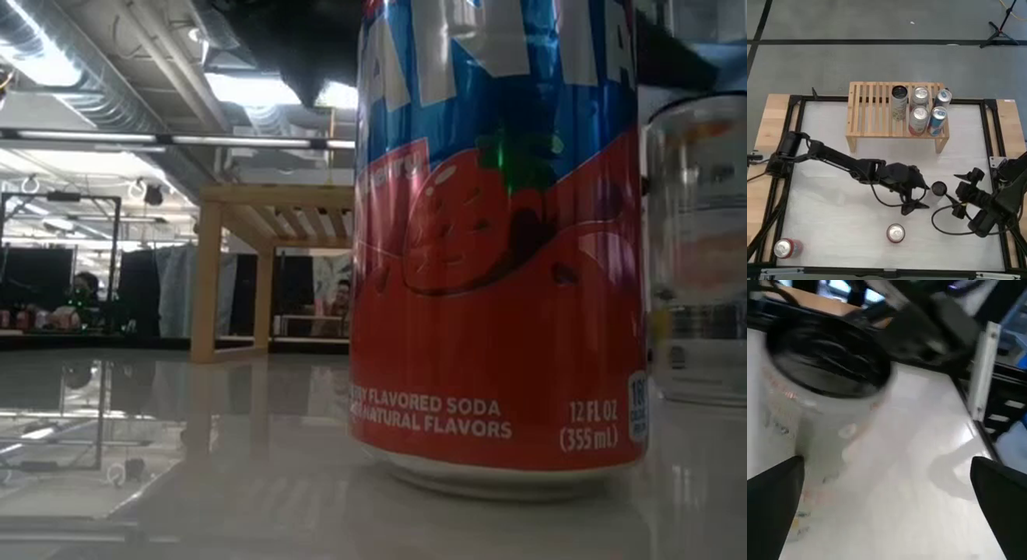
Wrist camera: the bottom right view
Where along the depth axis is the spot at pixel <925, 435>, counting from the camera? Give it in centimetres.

33.4

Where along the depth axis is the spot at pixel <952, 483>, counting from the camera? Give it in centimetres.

29.6

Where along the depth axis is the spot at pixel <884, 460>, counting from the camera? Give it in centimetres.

27.8

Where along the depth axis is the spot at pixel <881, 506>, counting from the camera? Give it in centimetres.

23.9

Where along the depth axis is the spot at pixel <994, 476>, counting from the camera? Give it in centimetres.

9.3

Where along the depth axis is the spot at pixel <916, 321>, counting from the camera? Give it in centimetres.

15.5

